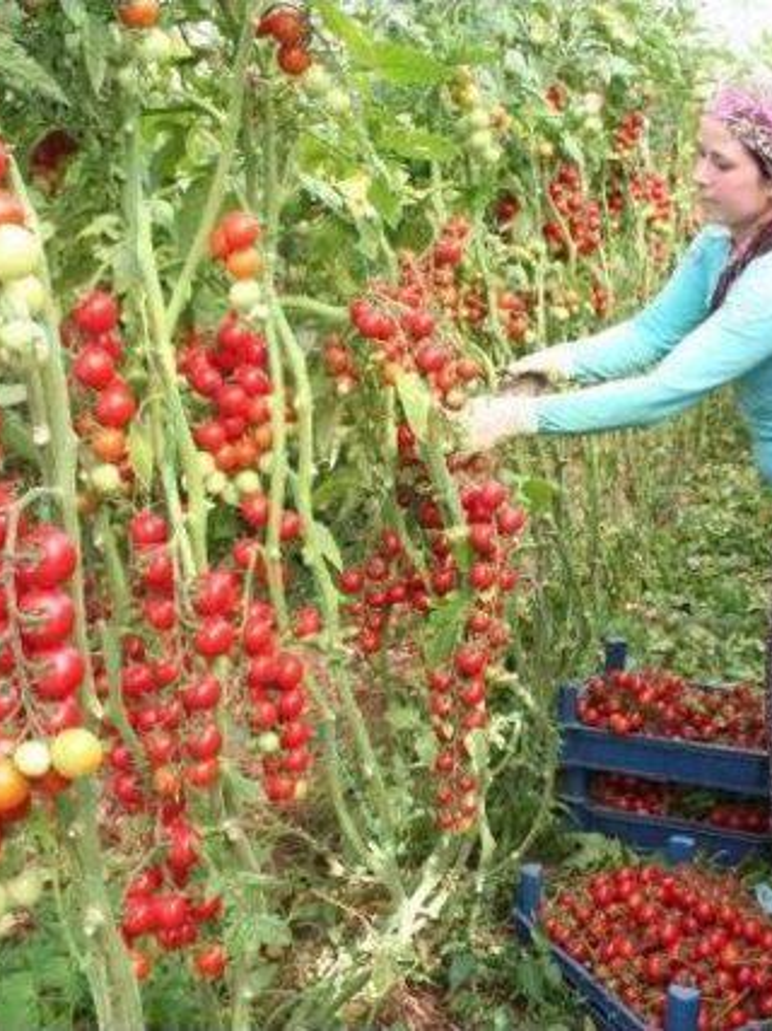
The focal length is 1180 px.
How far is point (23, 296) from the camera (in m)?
0.871
